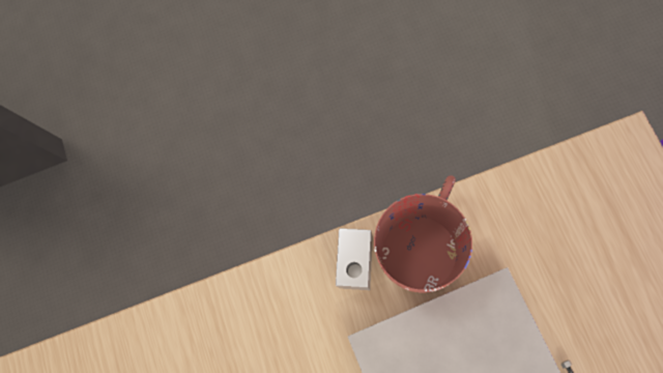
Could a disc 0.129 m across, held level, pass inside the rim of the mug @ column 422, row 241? no
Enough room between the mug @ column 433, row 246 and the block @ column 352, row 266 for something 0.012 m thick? no
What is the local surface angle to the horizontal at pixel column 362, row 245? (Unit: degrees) 0 deg
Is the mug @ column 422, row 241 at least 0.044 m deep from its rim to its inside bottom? yes
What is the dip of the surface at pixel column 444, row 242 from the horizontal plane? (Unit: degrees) 0 deg
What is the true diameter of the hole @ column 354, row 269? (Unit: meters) 0.017 m
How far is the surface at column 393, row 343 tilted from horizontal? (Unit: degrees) 0 deg
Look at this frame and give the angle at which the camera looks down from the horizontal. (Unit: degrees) 75 deg
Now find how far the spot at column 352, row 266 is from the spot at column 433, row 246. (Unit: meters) 0.094 m
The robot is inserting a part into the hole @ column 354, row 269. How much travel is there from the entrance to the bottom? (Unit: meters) 0.026 m
